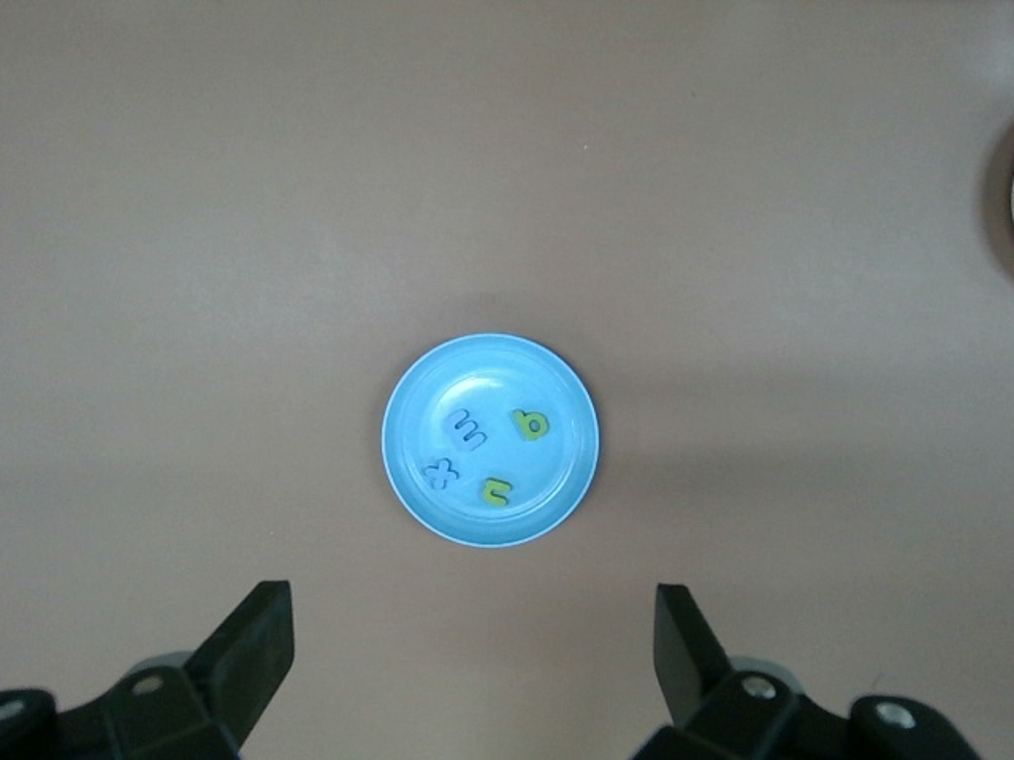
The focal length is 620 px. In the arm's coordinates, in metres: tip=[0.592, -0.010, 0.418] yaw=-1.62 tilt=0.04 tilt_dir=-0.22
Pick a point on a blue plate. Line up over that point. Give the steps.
Blue plate: at (491, 426)
Spot straight below the gripper: (499, 429)
Offset right in the picture ≈ -0.007 m
Offset up in the picture ≈ 0.002 m
Picture right, in the arm's axes = (cos(yaw), sin(yaw)) = (cos(-1.62), sin(-1.62)) = (-0.049, -0.999)
Picture up, in the arm's axes = (-sin(yaw), cos(yaw)) = (0.999, -0.049)
Move = offset right · picture right + offset up · picture up = -0.007 · (-0.049, -0.999) + 0.002 · (0.999, -0.049) = (0.002, 0.007) m
Goal = tip + move = (0.592, -0.010) + (0.002, 0.007) = (0.594, -0.003) m
Length of the move = √(0.002² + 0.007²) = 0.007 m
Lined up to begin with (within 0.02 m)? 0.007 < 0.02, so yes
